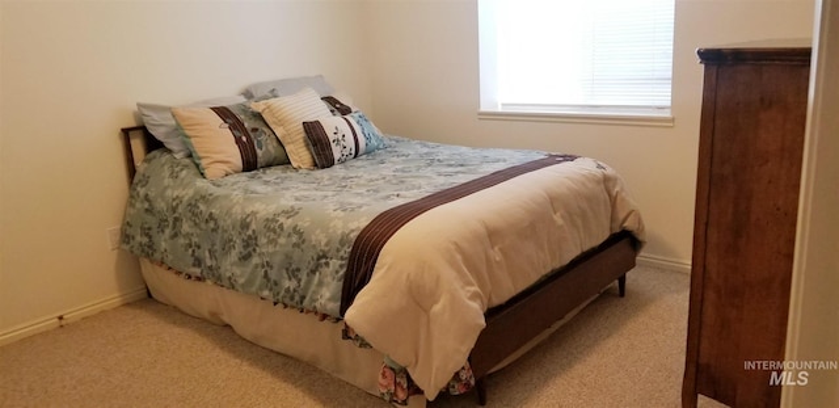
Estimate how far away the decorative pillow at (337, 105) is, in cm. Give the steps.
Opposite edges: (320, 97), (351, 114)
Physical size ≈ 19.1 cm
Apparent size = √((351 - 320)² + (114 - 97)²) = 35 px
Focal length ≈ 620 px
Depth = focal length × physical size / apparent size = 620 × 19.1 / 35 = 338.3 cm
